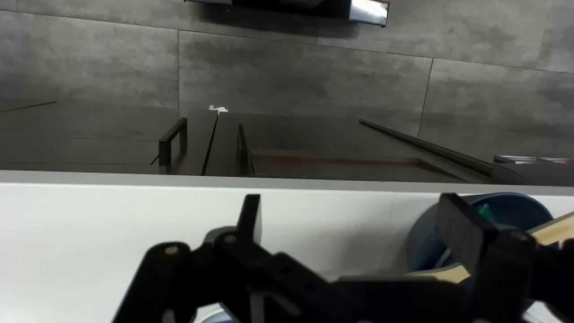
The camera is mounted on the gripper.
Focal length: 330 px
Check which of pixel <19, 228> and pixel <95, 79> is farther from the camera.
pixel <95, 79>

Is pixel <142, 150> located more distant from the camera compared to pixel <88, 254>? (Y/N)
Y

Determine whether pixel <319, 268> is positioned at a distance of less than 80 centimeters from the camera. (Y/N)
Y

